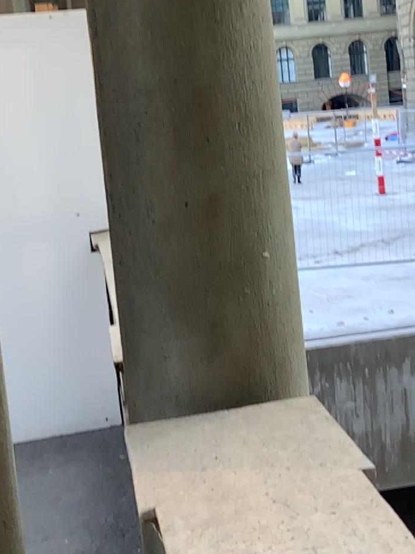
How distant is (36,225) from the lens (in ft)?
15.5

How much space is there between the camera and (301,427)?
181 cm

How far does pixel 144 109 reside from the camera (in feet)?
6.35

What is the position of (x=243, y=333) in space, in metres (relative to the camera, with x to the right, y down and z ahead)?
(0.08, 0.12, 2.02)

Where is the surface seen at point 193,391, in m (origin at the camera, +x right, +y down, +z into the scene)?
(-0.03, 0.24, 2.02)

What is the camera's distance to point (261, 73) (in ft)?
6.51

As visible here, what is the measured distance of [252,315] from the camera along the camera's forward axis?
2015 millimetres

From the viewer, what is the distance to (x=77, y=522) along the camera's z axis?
382cm

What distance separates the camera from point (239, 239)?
1.99 m

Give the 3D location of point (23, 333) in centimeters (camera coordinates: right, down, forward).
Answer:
(-90, 27, 477)

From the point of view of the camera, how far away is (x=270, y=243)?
6.63ft

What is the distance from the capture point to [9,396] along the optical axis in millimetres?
4834
